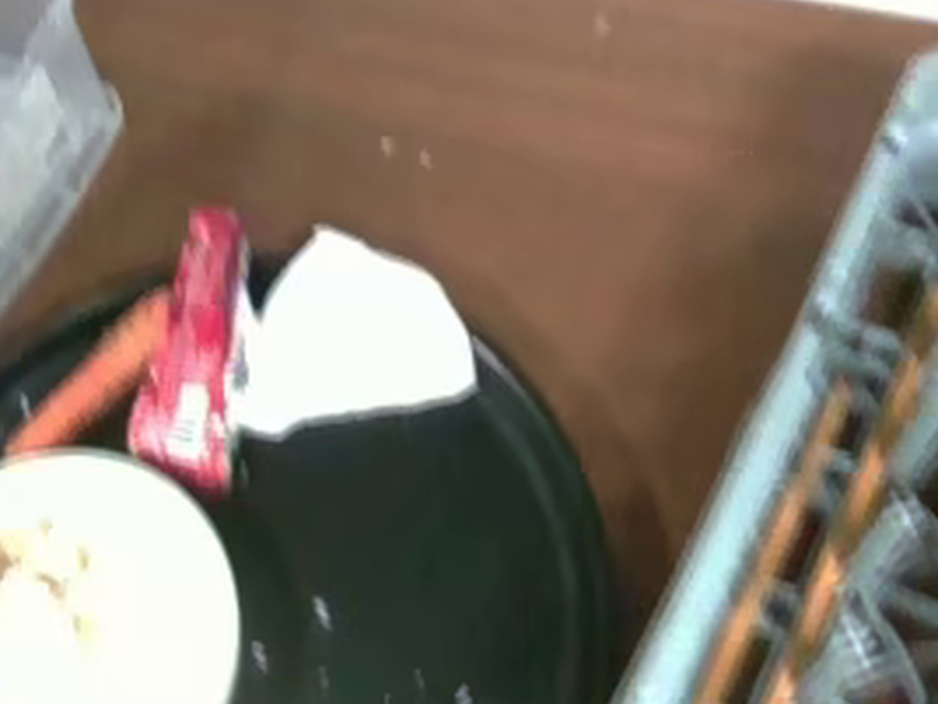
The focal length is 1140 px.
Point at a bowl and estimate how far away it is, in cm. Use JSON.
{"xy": [96, 492], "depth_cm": 55.0}
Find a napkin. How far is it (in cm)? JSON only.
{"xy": [362, 348], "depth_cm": 56.2}
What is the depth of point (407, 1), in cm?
70.7
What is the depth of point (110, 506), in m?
0.55
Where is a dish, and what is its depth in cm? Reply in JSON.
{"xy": [43, 649], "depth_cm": 50.6}
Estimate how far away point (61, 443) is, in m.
0.57
